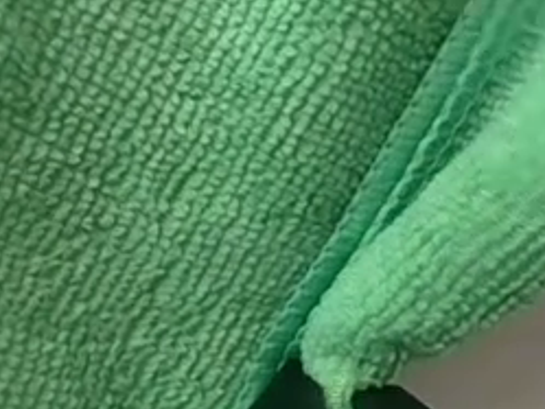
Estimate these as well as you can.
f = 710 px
pixel (136,191) depth (from camera) - 10 centimetres
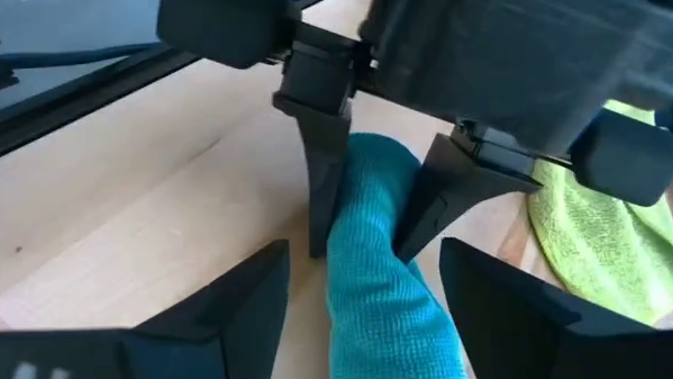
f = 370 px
pixel (399,160) depth (from camera) - 18 centimetres
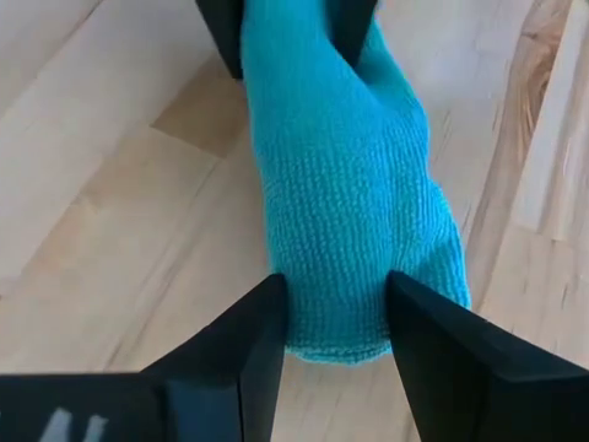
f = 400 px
pixel (176,23) depth (from camera) - 15 centimetres
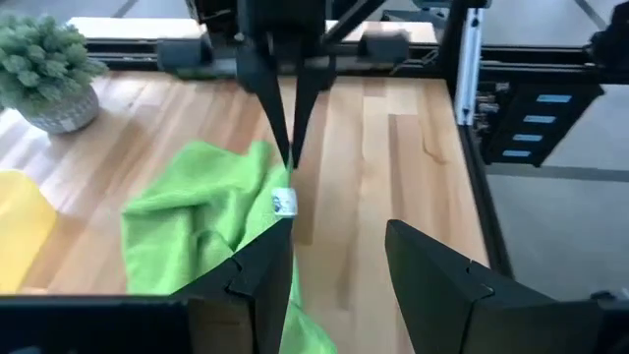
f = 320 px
pixel (330,188) depth (from camera) - 38 centimetres
